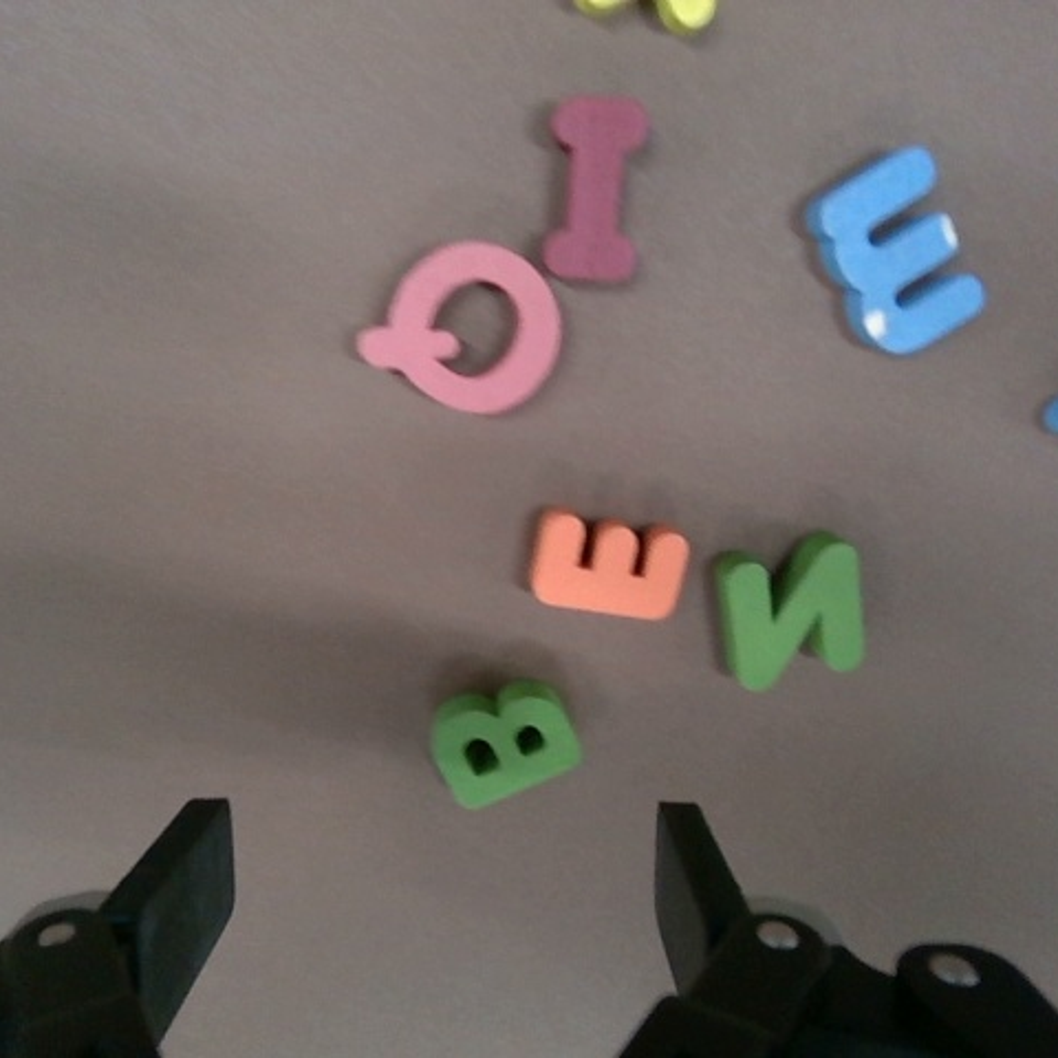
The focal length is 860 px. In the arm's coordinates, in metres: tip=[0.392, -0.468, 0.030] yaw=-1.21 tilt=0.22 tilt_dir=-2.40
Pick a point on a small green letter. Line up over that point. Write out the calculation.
Small green letter: at (501, 748)
Spot straight below the gripper: (438, 768)
Offset right in the image ≈ 0.014 m
Offset up in the image ≈ 0.005 m
Image right, in the arm's axes = (cos(yaw), sin(yaw)) = (cos(-1.21), sin(-1.21)) = (0.353, -0.936)
Image up, in the arm's axes = (-sin(yaw), cos(yaw)) = (0.936, 0.353)
Move = offset right * image right + offset up * image up = 0.014 * (0.353, -0.936) + 0.005 * (0.936, 0.353) = (0.010, -0.011) m
New position = tip + move = (0.392, -0.468) + (0.010, -0.011) = (0.402, -0.479) m
Distance to move = sqrt(0.010^2 + (-0.011)^2) = 0.015 m
Lined up already (within 0.02 m)? 0.015 < 0.02, so yes
